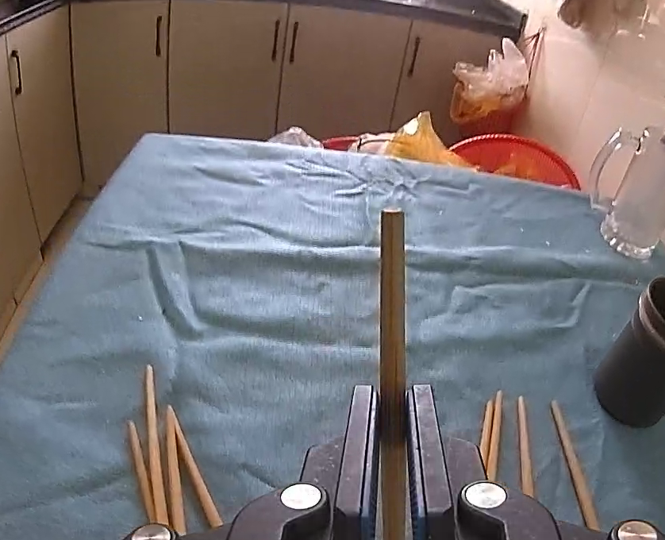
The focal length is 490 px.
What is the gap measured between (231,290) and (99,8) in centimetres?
135.3

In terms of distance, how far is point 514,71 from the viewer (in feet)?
3.74

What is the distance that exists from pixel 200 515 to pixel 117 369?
0.404 ft

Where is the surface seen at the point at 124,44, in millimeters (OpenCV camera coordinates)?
(-674, -700, 1328)

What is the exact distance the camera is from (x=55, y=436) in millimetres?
267

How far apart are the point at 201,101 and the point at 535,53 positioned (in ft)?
3.38

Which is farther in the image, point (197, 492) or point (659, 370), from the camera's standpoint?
point (659, 370)

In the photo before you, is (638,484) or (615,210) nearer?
(638,484)

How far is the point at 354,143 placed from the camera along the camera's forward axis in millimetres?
957

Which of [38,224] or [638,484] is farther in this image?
[38,224]

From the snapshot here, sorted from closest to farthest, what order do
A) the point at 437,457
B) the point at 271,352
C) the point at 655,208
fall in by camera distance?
1. the point at 437,457
2. the point at 271,352
3. the point at 655,208

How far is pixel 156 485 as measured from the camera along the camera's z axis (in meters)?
0.25

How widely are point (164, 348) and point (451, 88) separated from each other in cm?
135.6

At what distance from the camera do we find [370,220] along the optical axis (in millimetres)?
497

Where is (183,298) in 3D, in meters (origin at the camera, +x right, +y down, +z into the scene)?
(-0.120, 0.022, 0.379)

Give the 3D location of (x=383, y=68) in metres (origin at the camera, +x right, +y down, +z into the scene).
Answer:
(0.145, -0.617, 1.403)

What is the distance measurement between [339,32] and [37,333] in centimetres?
127.8

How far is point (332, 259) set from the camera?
439 millimetres

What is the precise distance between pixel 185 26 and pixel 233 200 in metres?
1.11

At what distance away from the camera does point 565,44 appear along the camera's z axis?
103.6 cm

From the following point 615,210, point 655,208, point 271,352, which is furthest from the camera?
point 615,210

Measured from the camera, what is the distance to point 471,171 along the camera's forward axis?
0.61m

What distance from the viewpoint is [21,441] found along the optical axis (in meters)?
0.26
